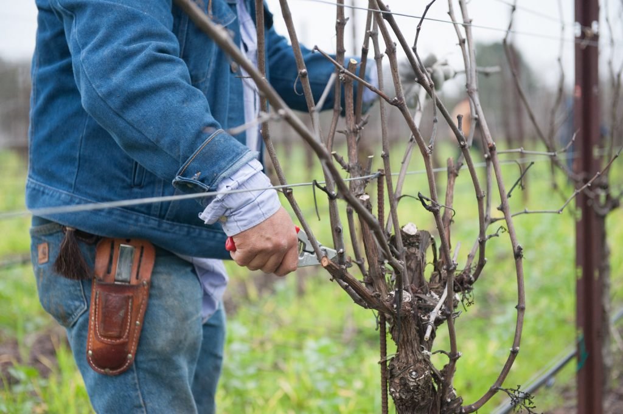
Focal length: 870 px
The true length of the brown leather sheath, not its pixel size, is 0.2m.
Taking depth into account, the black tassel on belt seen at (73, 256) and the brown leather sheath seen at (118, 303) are 0.1m apart.
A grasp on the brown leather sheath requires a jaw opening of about 0.1m.
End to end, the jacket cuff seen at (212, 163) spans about 0.1m.
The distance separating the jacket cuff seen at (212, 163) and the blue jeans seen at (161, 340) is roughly 0.3m.
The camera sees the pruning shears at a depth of 1.4m.
